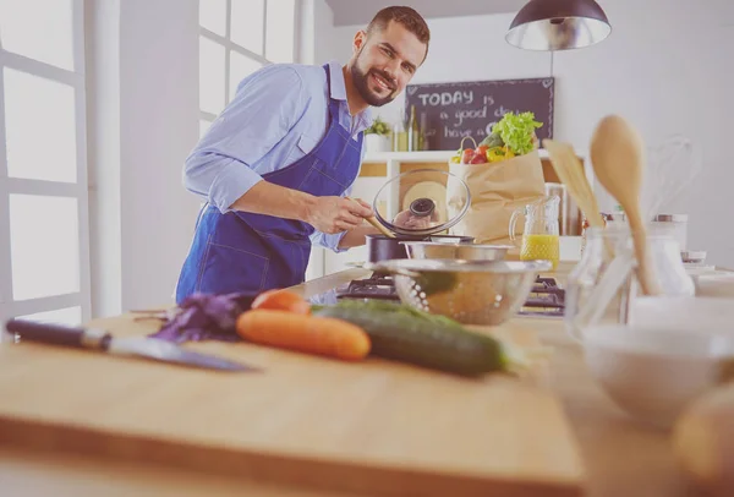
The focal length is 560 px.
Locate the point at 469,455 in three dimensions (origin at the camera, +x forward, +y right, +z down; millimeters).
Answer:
(356, 65, 132)

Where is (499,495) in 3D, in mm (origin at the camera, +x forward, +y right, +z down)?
(334, 80, 148)

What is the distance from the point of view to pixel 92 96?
6.78 feet

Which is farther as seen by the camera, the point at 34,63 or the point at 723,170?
the point at 723,170

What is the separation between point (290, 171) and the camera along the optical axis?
159 cm

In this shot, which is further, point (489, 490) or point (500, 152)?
point (500, 152)

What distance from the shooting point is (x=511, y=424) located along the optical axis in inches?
16.1

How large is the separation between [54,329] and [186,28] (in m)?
2.15

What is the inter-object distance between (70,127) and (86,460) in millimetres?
1914

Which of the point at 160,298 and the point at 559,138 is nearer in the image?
the point at 160,298

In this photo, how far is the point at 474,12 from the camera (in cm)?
381

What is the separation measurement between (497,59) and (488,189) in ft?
6.83

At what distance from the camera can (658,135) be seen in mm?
3531

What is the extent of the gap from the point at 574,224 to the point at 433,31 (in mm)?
1662

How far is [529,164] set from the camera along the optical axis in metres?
2.08

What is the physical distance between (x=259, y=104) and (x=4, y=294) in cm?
103

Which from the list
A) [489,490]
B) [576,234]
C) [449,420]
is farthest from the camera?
[576,234]

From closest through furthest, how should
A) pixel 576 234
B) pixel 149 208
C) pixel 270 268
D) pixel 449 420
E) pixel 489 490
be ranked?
pixel 489 490, pixel 449 420, pixel 270 268, pixel 149 208, pixel 576 234

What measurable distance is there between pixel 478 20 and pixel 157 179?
2582 mm

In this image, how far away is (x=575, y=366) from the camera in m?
0.59

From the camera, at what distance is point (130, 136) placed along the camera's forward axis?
2.11 m

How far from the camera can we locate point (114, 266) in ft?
6.88

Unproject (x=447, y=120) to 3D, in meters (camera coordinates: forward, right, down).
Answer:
(3.89, 0.56, -0.89)
